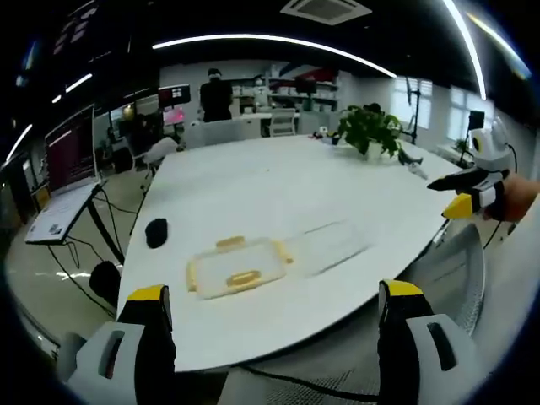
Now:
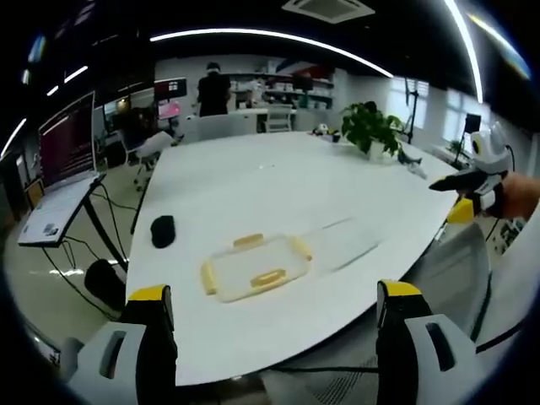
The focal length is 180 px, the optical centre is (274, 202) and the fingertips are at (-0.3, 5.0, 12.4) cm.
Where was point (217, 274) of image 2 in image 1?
[199, 273]
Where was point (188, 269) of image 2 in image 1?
[176, 268]
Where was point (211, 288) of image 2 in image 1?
[192, 285]
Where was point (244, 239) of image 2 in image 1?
[225, 241]
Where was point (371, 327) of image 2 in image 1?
[355, 332]
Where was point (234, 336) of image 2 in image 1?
[209, 331]
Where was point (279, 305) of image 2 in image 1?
[254, 305]
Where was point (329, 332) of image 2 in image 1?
[305, 335]
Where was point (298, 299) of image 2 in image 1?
[273, 300]
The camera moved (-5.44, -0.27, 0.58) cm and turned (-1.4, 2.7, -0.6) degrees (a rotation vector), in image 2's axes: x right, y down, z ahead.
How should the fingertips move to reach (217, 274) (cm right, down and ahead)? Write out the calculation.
Match in image 1: (199, 273)
Lens distortion: too large to triangulate
Depth: about 29.6 cm
Right of the camera: about -10.4 cm
Down from the camera: about 12.9 cm
From the fingertips = (right, down, depth) - fingertips = (-10.4, 12.9, 29.6) - (-0.3, 5.0, 12.4) = (-10.1, 7.9, 17.2) cm
Is that point where the fingertips would close? no
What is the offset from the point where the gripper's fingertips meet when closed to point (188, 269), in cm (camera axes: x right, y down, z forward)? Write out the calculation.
Match in image 1: (176, 268)
Lens distortion: too large to triangulate
Depth: about 29.8 cm
Right of the camera: about -16.4 cm
Down from the camera: about 12.7 cm
From the fingertips = (right, down, depth) - fingertips = (-16.4, 12.7, 29.8) - (-0.3, 5.0, 12.4) = (-16.1, 7.7, 17.4) cm
Is that point where the fingertips would close? no
